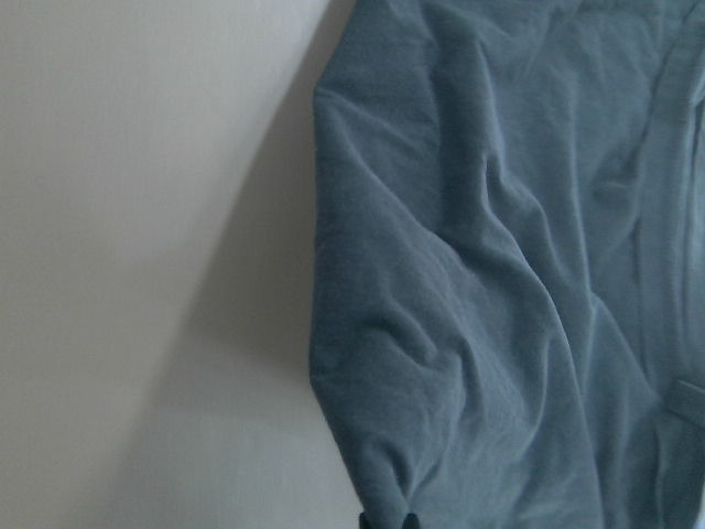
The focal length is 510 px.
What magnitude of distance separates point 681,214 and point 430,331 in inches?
10.53

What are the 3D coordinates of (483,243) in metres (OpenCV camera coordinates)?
(0.060, -0.011, 0.236)

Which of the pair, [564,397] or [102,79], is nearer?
[102,79]

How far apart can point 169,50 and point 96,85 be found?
30 mm

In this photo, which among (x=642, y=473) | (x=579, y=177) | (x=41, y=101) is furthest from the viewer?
(x=642, y=473)

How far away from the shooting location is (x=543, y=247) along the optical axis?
275mm

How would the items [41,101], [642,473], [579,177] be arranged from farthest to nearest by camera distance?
[642,473], [579,177], [41,101]

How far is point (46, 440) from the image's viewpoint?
0.573ft

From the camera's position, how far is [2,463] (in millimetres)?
168

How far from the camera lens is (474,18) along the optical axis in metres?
0.250

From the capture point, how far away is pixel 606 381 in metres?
0.325

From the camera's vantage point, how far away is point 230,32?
0.657ft

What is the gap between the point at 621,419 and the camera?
32.4 cm

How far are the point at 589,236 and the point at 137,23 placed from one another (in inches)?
10.44

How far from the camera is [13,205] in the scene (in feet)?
0.546

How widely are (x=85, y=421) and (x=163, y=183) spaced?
0.090m

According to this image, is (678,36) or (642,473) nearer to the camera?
(642,473)

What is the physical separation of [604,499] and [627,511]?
0.025 metres

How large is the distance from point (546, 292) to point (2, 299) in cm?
22.9

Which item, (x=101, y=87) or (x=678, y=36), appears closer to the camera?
(x=101, y=87)

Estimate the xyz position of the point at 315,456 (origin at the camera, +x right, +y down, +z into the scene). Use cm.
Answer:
(-1.7, 8.6, 23.3)

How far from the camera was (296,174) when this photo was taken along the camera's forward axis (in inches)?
8.56

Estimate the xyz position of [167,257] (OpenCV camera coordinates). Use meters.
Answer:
(-0.070, -0.004, 0.193)
